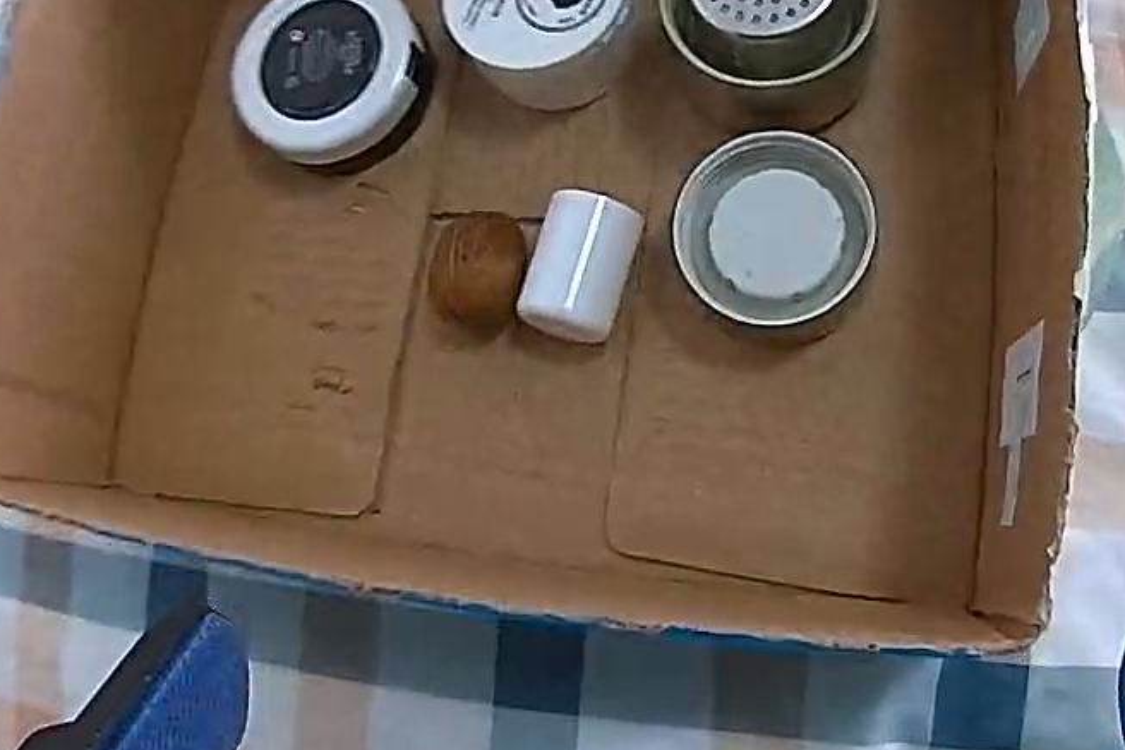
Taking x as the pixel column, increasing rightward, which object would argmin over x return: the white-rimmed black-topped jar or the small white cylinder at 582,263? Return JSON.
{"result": "the white-rimmed black-topped jar"}
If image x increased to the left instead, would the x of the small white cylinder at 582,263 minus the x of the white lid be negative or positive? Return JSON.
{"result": "positive"}
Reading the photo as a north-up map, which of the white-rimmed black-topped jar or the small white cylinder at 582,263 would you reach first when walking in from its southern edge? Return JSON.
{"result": "the small white cylinder"}
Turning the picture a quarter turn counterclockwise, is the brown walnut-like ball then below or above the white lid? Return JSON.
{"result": "below"}
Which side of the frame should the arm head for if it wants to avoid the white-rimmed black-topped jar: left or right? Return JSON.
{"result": "right"}
